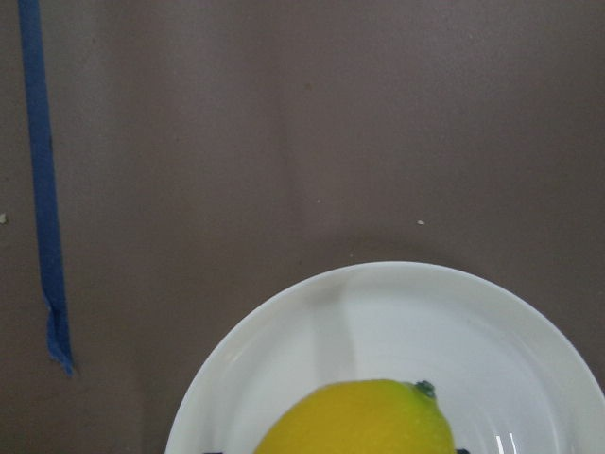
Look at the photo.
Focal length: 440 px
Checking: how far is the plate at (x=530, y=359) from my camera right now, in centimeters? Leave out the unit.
18.3
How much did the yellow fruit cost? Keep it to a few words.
Can't tell from the photo.
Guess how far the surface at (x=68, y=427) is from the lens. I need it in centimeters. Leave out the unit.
18.7
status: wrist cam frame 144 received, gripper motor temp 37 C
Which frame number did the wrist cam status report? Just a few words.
Frame 144
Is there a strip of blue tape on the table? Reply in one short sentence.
Yes, there's a blue strip on the left side.
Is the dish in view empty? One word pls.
No
